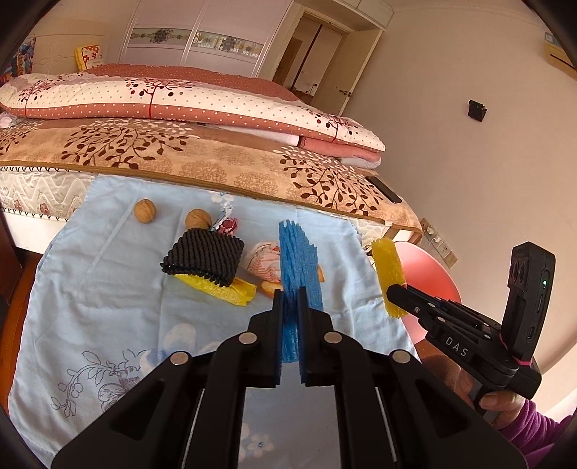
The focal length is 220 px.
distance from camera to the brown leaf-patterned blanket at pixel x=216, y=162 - 46.5cm
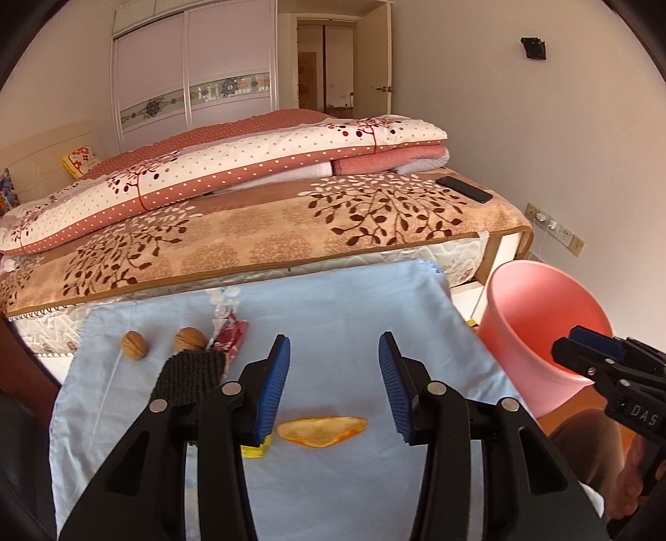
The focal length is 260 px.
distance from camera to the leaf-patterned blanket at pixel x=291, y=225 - 44.9cm
